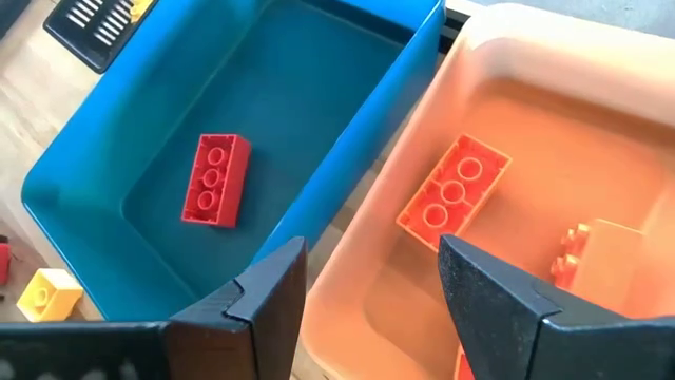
### In image pixel coordinates, with x growing rightward, does the orange block located at <454, 193> have a larger x value than the small yellow-orange block located at <53, 293>?
yes

### If this photo were rotated 180 degrees, which would then sit nearer the bottom edge, the orange block located at <454, 193> or the small yellow-orange block located at <53, 293>?
the orange block

### After img = np.flipud(img), which side of the orange block located at <454, 193> is the red block located at <224, 149> on, left or right?
left

### Hit the small yellow-orange block located at <53, 293> from its left side, as seen in the image: would it move toward the picture's middle?
yes

